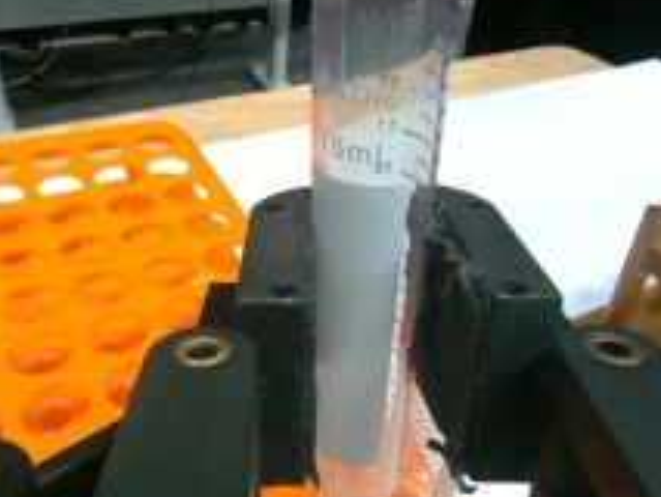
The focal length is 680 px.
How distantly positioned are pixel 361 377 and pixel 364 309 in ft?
0.037

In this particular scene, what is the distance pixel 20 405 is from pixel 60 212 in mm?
95

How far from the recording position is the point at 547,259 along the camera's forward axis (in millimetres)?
340

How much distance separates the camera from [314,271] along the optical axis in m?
0.087

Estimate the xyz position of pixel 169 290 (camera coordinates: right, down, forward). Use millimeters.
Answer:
(-53, 14, 221)

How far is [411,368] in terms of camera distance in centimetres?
9.7

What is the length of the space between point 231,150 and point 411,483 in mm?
286

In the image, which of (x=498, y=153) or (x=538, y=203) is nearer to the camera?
(x=538, y=203)

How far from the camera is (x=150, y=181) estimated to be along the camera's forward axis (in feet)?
0.897

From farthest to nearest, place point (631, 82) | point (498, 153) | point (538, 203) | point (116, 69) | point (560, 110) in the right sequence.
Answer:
1. point (116, 69)
2. point (631, 82)
3. point (560, 110)
4. point (498, 153)
5. point (538, 203)

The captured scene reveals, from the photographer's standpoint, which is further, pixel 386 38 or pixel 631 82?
pixel 631 82

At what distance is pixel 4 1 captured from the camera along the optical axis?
4.879 feet

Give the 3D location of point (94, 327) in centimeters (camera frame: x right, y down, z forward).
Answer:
(-7.3, 2.4, 20.6)

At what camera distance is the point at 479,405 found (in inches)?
3.14

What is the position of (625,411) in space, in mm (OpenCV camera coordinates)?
(27, 15, 64)

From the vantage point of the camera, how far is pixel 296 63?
2114 millimetres

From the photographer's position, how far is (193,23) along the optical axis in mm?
2204

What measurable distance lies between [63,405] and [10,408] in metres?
0.013

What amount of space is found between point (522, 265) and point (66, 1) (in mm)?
1719

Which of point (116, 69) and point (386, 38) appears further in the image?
point (116, 69)

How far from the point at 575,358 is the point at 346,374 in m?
0.032

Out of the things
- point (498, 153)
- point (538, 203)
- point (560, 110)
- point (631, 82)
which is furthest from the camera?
point (631, 82)

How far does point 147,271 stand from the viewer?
23.0cm
